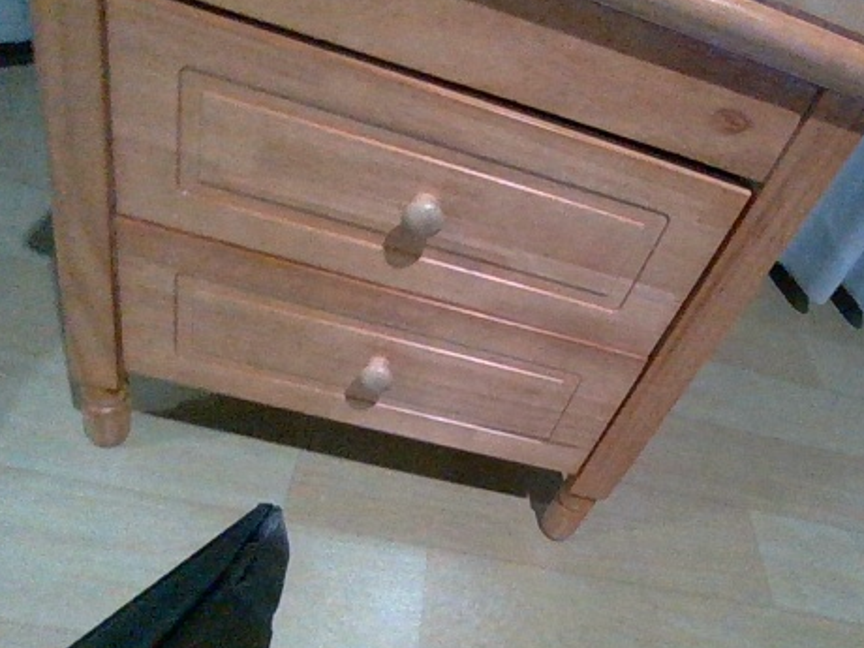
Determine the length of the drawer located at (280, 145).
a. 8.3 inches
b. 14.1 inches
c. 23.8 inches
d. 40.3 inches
b
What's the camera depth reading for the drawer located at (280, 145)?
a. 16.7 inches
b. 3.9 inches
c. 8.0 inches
a
